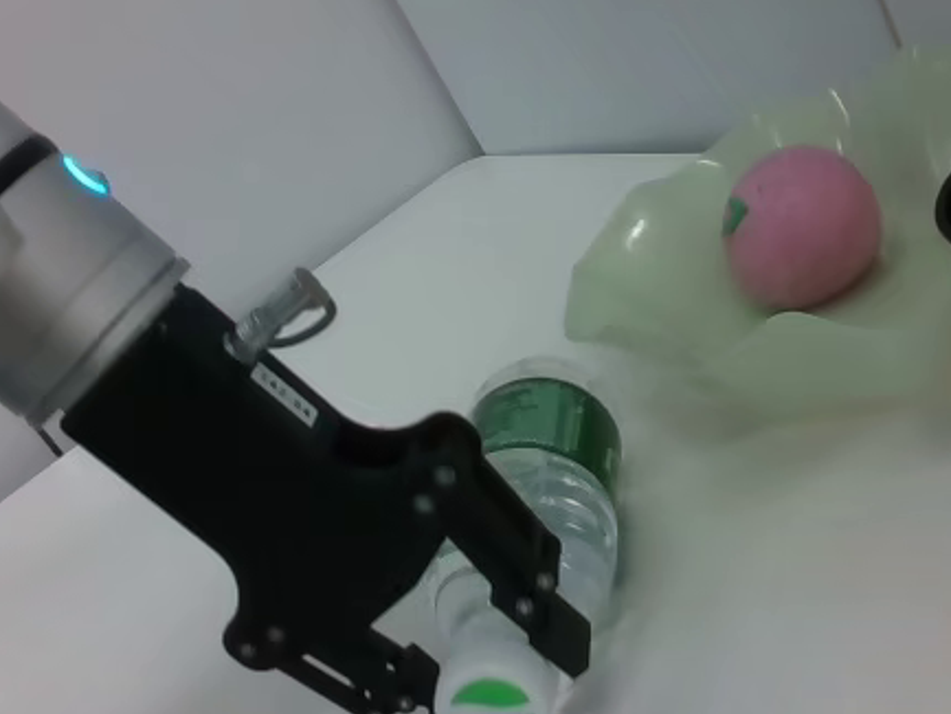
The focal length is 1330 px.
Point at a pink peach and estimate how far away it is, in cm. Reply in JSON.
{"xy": [804, 227], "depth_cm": 51.6}
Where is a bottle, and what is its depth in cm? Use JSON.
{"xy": [554, 480], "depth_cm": 42.2}
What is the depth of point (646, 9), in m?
0.73
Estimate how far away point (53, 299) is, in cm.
29.9
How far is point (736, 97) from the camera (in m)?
0.72
